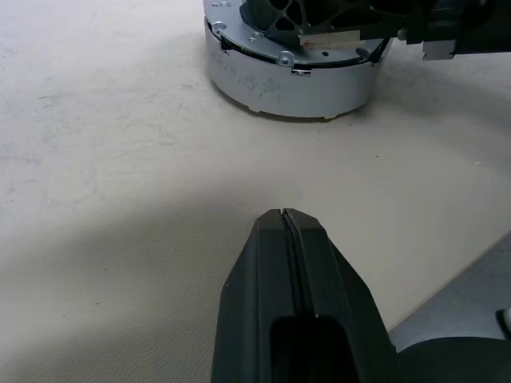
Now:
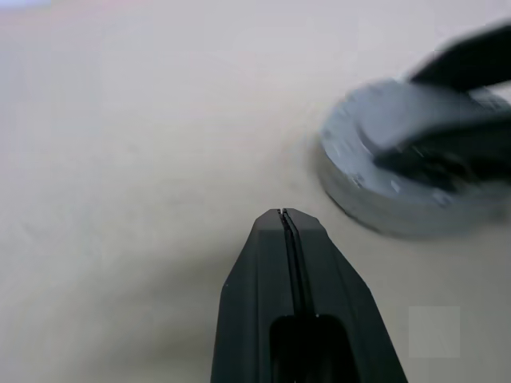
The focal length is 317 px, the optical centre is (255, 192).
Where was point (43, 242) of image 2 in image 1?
out of view
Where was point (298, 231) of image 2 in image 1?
on the gripper
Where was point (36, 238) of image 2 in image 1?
out of view
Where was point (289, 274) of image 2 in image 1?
on the gripper
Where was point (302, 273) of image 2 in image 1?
on the gripper
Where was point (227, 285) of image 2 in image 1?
on the gripper
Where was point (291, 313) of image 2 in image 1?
on the gripper
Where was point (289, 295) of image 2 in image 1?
on the gripper
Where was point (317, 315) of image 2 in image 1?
on the gripper
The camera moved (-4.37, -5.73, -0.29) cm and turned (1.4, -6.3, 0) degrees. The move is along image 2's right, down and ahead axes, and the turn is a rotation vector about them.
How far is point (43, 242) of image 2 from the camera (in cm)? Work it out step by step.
Same point in image 1: out of view, so can't triangulate
Estimated depth ~ 16.0 cm
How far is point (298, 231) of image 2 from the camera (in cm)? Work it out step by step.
Same point in image 1: it moves with the camera, so can't triangulate
Estimated depth ~ 7.5 cm
